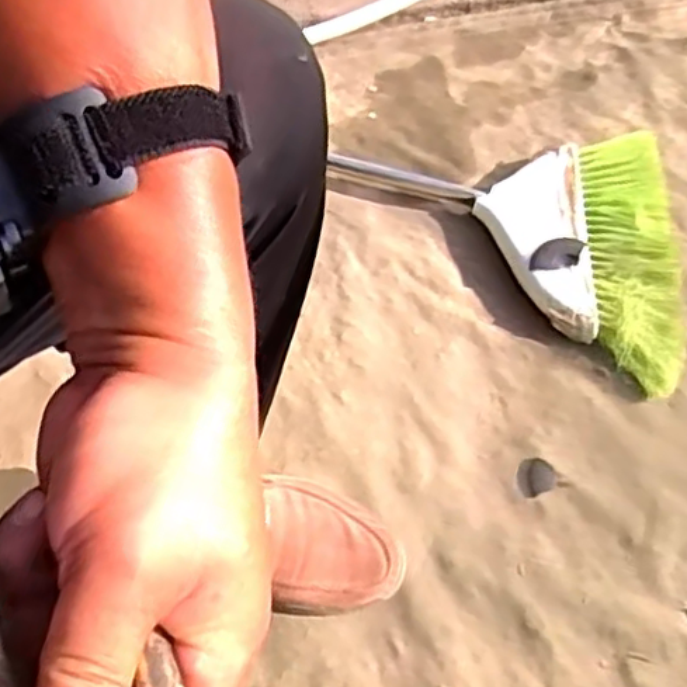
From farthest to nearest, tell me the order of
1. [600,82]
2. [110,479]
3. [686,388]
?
[600,82]
[686,388]
[110,479]

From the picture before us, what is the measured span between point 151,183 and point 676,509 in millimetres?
608

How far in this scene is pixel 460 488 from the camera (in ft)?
2.424

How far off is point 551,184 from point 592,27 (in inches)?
11.33

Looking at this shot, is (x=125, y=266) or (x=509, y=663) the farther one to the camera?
(x=509, y=663)

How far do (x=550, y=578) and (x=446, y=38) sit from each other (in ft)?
2.120

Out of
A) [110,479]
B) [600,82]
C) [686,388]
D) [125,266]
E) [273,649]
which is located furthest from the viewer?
[600,82]

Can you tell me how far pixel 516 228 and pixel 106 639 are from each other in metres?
0.680

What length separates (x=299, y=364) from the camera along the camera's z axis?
0.792 m

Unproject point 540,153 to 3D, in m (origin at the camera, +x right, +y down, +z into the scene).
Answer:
(0.210, -0.203, 0.886)

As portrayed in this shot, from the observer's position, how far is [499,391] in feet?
2.580

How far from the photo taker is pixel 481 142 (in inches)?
36.76

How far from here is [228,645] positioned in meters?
0.241

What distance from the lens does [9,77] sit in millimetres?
254

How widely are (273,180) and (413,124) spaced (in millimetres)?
616

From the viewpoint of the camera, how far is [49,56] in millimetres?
244

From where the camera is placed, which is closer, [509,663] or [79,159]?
[79,159]

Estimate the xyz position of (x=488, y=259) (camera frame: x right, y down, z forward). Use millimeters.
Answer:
(147, -87, 849)

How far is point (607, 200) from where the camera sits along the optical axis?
844 mm

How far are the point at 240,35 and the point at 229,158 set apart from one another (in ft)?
0.301

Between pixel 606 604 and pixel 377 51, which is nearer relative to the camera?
pixel 606 604

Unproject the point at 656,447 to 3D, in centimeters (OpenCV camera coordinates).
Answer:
(27.4, 9.0, 75.3)

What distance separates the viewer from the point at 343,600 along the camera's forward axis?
2.155 ft
